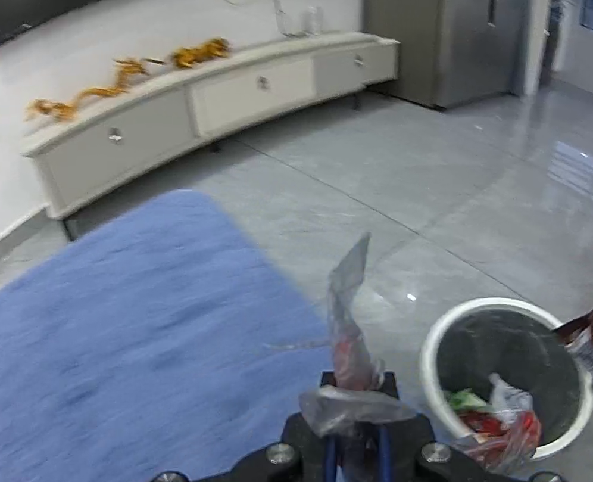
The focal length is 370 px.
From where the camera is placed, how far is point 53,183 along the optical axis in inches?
42.49

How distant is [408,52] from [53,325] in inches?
81.14

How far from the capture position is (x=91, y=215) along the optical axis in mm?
1364

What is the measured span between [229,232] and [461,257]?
31.75 inches

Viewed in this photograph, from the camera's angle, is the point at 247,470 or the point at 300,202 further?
the point at 300,202

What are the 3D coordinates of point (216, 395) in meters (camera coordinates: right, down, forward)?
(-0.051, 0.091, 0.205)

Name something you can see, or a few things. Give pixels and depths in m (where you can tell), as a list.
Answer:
- white bin [506,371]: 0.518 m
- long white cabinet [221,100]: 1.393 m
- grey tiled floor [483,195]: 1.177 m
- crumpled clear plastic wrapper [349,338]

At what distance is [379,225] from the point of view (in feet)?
3.571

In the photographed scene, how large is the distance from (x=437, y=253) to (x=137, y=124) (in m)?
1.114

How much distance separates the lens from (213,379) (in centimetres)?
21.4

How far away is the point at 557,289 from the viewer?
80.7cm

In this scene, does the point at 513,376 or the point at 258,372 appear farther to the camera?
the point at 513,376

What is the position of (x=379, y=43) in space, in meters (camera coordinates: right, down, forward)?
(0.398, -1.083, 1.739)

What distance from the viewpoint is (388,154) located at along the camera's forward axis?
1.455 m

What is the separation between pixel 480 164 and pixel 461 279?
0.731 metres

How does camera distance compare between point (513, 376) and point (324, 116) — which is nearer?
point (513, 376)

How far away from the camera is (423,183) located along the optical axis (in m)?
1.261

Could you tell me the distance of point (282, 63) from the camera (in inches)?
57.95
